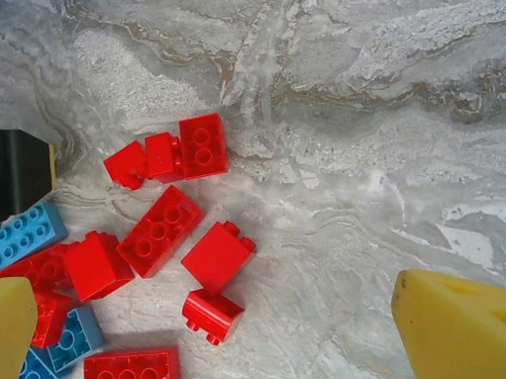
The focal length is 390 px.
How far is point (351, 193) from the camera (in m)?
0.28
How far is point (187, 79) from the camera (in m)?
0.34
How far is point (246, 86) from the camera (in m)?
0.32
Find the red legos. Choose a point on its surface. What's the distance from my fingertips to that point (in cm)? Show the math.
Where the fingertips would meet: at (213, 292), depth ≈ 9.3 cm
Red legos: at (163, 229), depth ≈ 29.1 cm
Forward = object depth - fingertip depth = 29.1 - 9.3 = 19.8 cm
Right of the fingertips ≈ -3.5 cm
Down from the fingertips ≈ 2.7 cm
Straight-line distance = sqrt(forward^2 + right^2 + down^2) = sqrt(19.8^2 + (-3.5)^2 + 2.7^2) = 20.3 cm
